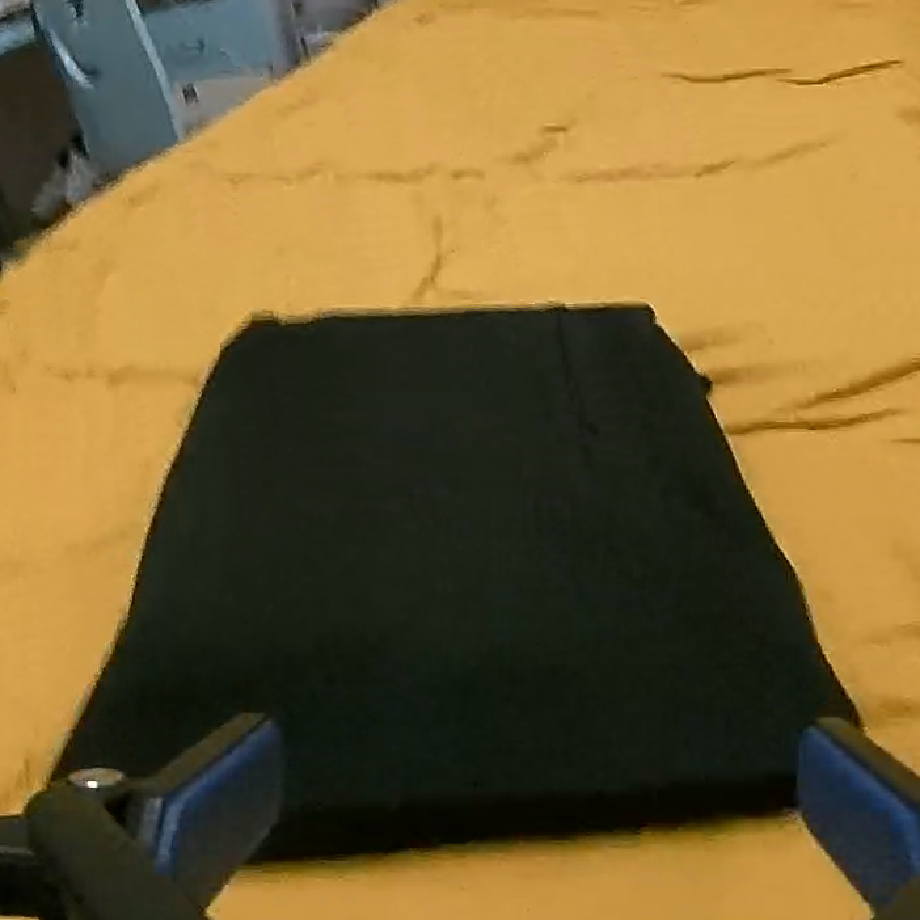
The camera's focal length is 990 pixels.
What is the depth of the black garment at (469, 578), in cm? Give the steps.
True size ≈ 27.5 cm
Edge pixels: (134, 596), (785, 562)
Apparent size = √((785 − 134)² + (596 − 562)²) = 652 px
Distance = focal length × true size ÷ apparent size = 990 × 27.5 ÷ 652 = 41.8 cm
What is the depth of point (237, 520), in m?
0.438
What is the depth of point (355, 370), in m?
0.539
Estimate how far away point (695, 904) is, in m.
0.287
